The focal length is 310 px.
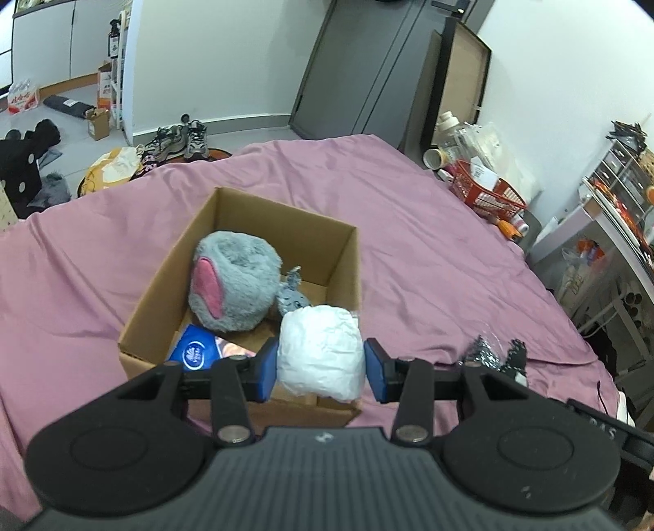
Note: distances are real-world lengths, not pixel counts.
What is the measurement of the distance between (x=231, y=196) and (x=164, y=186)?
0.528ft

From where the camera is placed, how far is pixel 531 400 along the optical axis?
6.3 centimetres

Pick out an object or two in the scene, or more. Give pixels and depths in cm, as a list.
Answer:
- small grey toy (291, 295): 28.4 cm
- pink ear (209, 288): 24.2 cm
- red basket (484, 191): 59.0 cm
- blue packet (194, 353): 22.5 cm
- open cardboard box (163, 281): 20.2 cm

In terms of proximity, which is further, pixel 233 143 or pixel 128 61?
pixel 233 143

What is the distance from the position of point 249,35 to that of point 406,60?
70.3 centimetres

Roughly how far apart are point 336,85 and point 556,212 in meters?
1.152

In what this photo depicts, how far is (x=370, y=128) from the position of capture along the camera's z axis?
128.4cm

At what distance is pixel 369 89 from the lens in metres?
1.199

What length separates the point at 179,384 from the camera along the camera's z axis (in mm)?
81

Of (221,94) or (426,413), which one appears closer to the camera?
(426,413)

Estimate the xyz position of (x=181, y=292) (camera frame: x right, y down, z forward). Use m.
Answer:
(-0.126, 0.018, 0.250)

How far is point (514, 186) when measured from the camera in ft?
2.553

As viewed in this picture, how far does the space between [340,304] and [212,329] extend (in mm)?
117

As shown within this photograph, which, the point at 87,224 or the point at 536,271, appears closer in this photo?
the point at 87,224

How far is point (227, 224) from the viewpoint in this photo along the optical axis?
30.9 centimetres

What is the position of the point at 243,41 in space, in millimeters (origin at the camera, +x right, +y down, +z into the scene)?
(-355, -1033, 1040)

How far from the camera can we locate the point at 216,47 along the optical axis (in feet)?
3.247

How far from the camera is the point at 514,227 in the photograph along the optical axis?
27.00 inches
